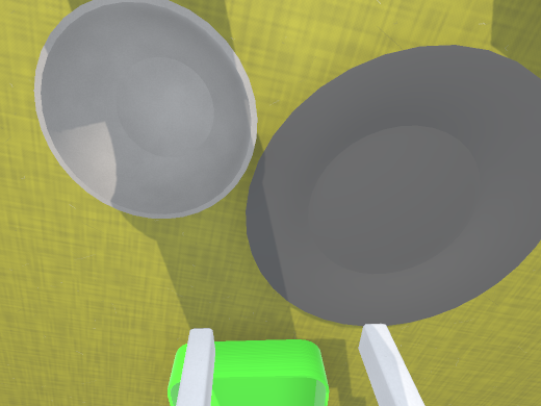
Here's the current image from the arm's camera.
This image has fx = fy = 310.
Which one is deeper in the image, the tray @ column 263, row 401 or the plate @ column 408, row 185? The tray
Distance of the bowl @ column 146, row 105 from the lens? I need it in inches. 6.9 in
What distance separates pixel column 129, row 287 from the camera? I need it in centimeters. 24.1 cm
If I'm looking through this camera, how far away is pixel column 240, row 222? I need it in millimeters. 220 mm
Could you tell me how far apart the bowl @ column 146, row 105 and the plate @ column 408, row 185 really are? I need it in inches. 6.8 in
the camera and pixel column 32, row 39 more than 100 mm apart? Yes
